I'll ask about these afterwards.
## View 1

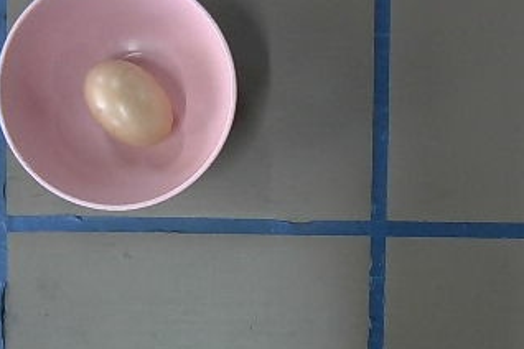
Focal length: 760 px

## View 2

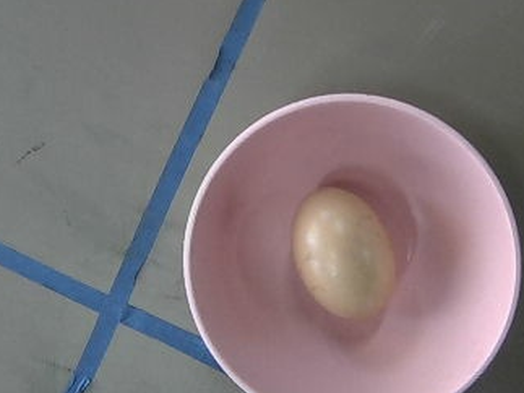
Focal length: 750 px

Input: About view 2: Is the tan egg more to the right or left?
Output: right
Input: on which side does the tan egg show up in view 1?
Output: left
